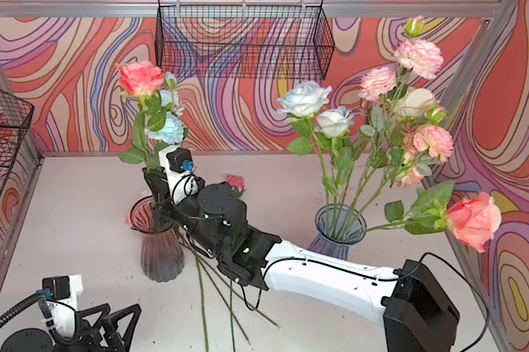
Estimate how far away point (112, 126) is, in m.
1.20
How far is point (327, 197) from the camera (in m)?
0.81
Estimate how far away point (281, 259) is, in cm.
56.5
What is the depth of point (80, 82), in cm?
108.9
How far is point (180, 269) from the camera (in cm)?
96.2
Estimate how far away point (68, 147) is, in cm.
125.5
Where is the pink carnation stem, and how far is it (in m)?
(386, 85), 0.699 m
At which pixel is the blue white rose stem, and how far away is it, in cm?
(332, 125), 74.4 cm
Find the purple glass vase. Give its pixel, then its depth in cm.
(338, 225), 84.5 cm
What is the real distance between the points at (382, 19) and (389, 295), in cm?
75.7
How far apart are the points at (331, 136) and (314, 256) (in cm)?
29.0
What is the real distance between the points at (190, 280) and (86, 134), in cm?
56.5
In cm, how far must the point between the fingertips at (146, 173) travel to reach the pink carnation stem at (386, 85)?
44.7
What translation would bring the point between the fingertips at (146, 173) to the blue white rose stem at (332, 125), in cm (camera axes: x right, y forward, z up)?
34.0, 0.3, 8.7
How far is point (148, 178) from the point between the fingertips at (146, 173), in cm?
1.8
